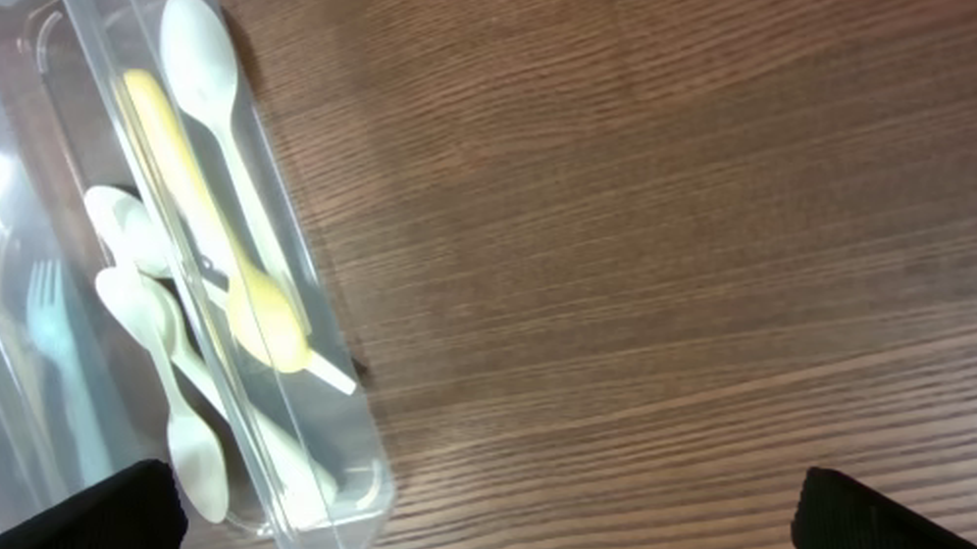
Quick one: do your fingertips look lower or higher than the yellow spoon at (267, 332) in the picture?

Lower

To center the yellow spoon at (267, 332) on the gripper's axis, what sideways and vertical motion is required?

10.2 centimetres left; 8.0 centimetres down

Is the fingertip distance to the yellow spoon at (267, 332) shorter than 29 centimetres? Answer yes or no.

Yes

